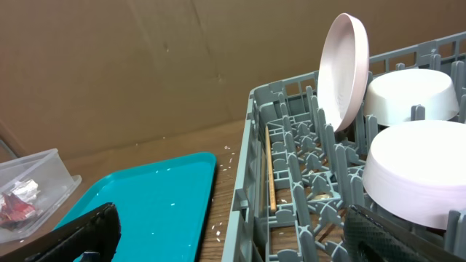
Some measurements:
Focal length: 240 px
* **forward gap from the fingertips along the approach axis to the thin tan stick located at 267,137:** 0.35 metres
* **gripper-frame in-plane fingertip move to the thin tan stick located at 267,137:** right: 0.07 metres and down: 0.14 metres
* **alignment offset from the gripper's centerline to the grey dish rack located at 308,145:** right: 0.13 metres and down: 0.12 metres
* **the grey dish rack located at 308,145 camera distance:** 0.40 metres
